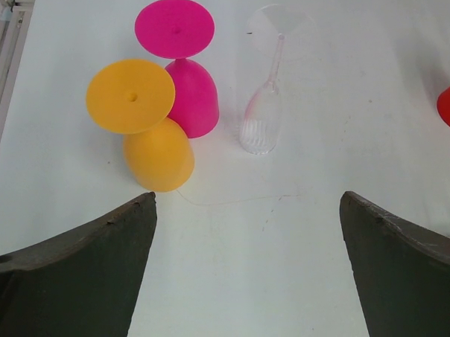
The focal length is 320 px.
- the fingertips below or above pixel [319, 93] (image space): below
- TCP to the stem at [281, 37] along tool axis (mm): 169
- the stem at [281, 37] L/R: right
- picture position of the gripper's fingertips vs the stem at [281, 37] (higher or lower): lower
